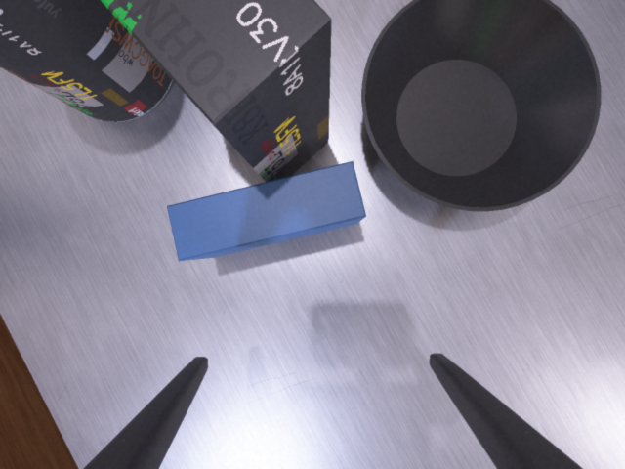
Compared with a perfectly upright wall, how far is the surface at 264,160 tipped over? approx. 0°
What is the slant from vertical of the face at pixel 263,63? approx. 90°
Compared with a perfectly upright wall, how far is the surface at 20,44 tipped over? approx. 0°
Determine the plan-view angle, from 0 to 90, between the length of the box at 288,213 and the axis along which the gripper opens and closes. approx. 13°
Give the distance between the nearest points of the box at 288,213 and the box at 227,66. approx. 5 mm
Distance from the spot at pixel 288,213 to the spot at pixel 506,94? approx. 149 mm
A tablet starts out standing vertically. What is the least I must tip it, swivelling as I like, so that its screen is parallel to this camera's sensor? approx. 87°
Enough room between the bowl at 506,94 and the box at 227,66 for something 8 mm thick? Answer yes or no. yes
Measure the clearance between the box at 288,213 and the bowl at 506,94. approx. 15 mm
